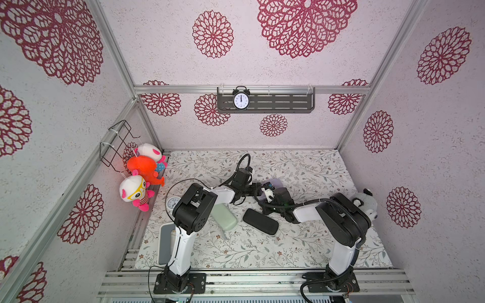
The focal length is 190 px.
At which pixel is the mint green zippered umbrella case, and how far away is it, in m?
(226, 219), 0.910 m
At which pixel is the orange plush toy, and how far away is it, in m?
(140, 165), 0.916 m
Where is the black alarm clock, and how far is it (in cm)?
(241, 101), 92.0 cm
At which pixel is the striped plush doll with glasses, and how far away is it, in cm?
(133, 188), 81.3 cm
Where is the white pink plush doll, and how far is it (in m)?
(146, 149), 0.961 m
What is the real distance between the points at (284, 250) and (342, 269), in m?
0.269
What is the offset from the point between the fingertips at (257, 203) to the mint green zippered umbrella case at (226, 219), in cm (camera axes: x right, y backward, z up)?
-15.6, 7.1, -6.5
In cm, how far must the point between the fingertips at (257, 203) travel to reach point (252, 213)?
7.4
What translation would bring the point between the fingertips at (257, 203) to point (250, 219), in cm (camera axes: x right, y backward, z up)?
-4.2, 7.3, -6.4
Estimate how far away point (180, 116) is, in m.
1.089
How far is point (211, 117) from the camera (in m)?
1.093
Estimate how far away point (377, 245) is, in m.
0.858
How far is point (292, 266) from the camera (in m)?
0.804
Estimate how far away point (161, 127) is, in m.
1.143
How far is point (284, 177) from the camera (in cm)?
110.2
